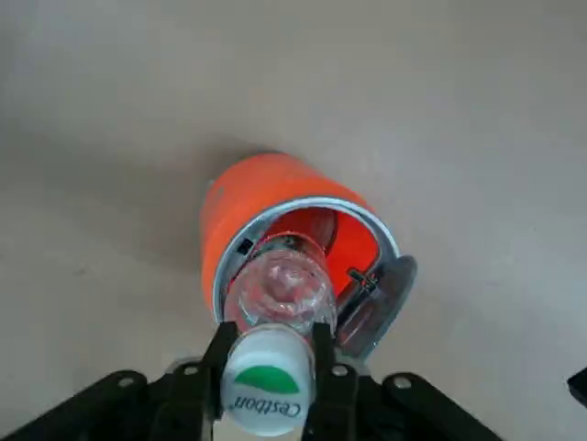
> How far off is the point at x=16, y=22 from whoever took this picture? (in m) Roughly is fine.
0.36 metres
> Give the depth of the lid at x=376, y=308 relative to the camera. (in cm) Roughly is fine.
28 centimetres
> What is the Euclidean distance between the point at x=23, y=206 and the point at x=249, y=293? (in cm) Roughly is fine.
38 centimetres
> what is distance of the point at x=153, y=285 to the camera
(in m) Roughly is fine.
0.48 metres
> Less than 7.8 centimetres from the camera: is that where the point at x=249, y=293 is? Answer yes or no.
No
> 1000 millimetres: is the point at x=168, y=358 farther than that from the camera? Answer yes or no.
No
